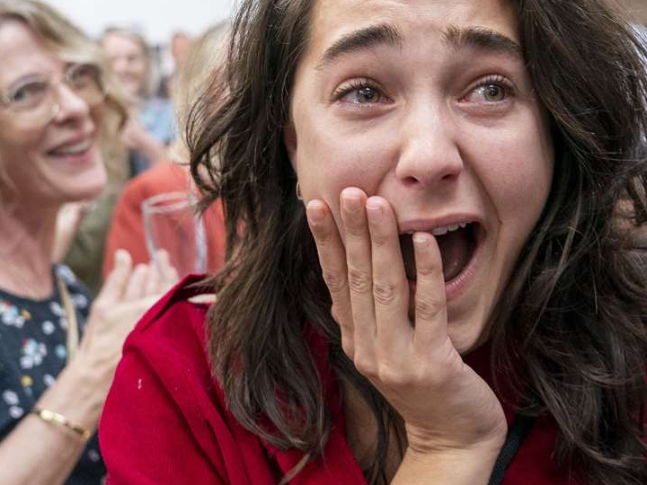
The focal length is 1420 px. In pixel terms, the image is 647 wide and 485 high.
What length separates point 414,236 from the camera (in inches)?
48.8

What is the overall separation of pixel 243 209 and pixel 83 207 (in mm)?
2142

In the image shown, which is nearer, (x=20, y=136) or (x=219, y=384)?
(x=219, y=384)

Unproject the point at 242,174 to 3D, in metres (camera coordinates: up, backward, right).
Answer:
(0.07, -1.55, -0.09)

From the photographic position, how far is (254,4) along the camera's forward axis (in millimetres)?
1510

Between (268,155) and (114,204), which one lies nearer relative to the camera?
(268,155)

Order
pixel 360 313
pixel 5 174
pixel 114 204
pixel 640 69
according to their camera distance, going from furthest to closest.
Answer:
1. pixel 114 204
2. pixel 5 174
3. pixel 640 69
4. pixel 360 313

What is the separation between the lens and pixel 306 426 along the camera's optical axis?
1386mm

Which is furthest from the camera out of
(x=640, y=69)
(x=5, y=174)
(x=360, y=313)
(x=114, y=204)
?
(x=114, y=204)

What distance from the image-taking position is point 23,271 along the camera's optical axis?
8.06ft

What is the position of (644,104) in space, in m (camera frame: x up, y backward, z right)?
(0.15, -1.53, 0.35)

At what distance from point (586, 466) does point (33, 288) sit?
4.29 ft

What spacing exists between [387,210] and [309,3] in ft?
0.92

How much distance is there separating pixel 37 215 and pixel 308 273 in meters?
1.15

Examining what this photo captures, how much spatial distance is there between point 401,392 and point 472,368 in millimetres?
152

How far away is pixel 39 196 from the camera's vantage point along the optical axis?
2.56m

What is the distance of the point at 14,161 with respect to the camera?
8.35 feet

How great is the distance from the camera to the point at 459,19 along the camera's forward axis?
134 centimetres

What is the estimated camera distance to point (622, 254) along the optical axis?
1530 mm

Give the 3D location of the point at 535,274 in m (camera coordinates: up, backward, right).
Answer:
(-0.03, -1.48, 0.22)

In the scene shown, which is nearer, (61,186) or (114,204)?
(61,186)

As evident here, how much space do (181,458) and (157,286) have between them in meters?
0.96

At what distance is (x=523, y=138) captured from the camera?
4.45ft
